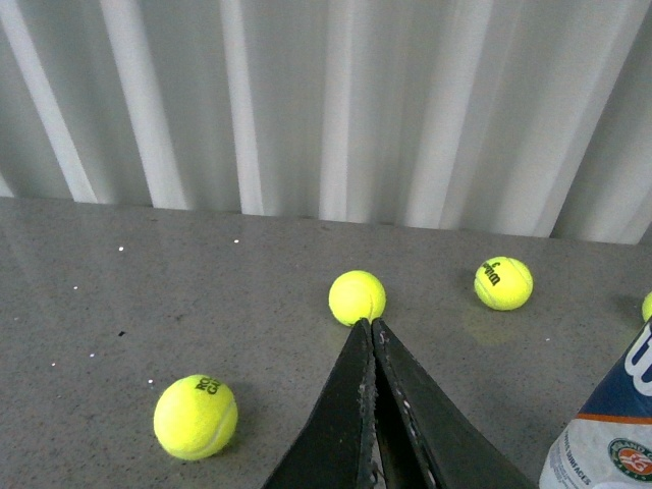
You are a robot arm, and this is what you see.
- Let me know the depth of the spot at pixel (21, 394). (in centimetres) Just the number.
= 39.0
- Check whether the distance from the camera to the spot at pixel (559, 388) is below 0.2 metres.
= No
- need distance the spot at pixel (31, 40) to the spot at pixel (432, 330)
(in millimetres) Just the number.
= 652
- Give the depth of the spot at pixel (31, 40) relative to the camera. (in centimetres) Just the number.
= 54.4
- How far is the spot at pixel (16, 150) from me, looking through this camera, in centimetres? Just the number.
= 69.0
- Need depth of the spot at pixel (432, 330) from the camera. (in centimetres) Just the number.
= 49.2
